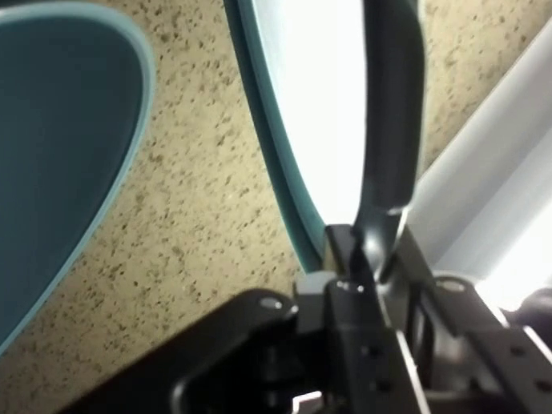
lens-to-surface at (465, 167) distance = 0.391 meters
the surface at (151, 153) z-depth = 0.411 meters
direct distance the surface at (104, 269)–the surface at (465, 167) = 0.266 meters
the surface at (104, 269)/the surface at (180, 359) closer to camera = the surface at (180, 359)
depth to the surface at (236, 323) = 0.113 meters
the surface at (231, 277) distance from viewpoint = 0.426 meters
